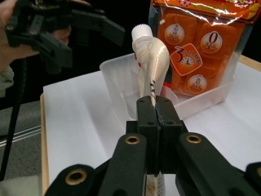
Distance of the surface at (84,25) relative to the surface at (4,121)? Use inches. 59.7 inches
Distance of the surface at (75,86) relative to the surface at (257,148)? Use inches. 15.7 inches
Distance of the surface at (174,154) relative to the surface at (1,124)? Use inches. 65.6 inches
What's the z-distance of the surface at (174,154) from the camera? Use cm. 8.0 centimetres
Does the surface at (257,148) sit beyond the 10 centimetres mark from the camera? yes
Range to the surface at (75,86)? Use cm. 45.4 centimetres
